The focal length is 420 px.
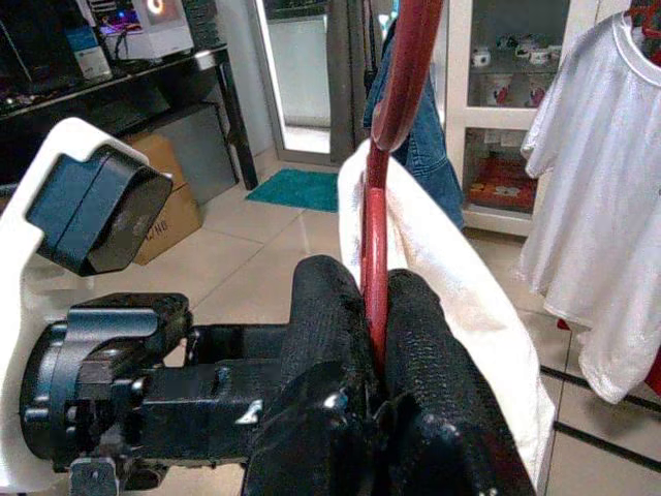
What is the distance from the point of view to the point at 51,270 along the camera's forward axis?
125 millimetres

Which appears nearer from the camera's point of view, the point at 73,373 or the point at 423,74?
the point at 423,74

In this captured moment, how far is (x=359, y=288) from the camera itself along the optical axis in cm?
9.1

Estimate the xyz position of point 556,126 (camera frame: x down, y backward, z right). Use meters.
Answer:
(-0.206, -0.721, 0.397)

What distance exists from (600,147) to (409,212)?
657mm

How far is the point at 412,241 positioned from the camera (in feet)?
0.401

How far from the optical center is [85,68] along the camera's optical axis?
1.395 m

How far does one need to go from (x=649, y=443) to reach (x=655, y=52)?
754mm

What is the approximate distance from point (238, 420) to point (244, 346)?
48mm

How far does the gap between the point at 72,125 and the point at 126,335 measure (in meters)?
0.062

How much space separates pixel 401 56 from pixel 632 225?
2.293 feet

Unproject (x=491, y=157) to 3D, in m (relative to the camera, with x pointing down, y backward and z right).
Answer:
(-0.289, -1.375, 0.539)

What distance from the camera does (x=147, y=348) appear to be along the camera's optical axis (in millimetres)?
122

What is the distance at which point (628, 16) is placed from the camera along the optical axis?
0.582 meters

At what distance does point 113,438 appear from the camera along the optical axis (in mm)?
106

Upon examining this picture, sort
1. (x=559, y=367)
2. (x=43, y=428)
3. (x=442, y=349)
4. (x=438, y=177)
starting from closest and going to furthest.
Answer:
(x=442, y=349), (x=43, y=428), (x=438, y=177), (x=559, y=367)

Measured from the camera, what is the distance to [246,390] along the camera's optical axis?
0.354ft

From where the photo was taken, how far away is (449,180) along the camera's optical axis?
65.3cm

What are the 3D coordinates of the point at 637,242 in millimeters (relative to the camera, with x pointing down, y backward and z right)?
(-4, -604, 452)

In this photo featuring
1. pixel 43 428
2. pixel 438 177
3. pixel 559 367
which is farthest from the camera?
pixel 559 367

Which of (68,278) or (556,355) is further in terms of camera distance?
(556,355)

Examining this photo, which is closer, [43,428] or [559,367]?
[43,428]

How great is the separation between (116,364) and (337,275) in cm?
6.9
